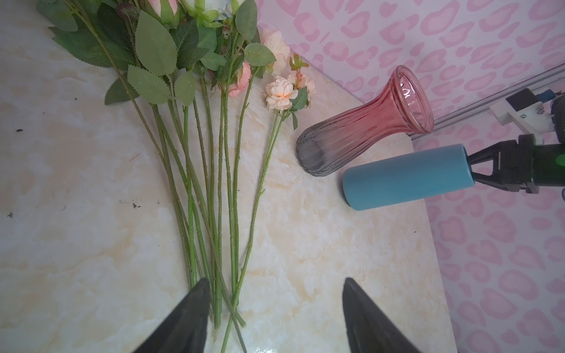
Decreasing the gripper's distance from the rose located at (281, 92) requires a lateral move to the right.
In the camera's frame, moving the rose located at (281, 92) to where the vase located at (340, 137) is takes 4.0in to the right, 3.5in down and 1.7in back.
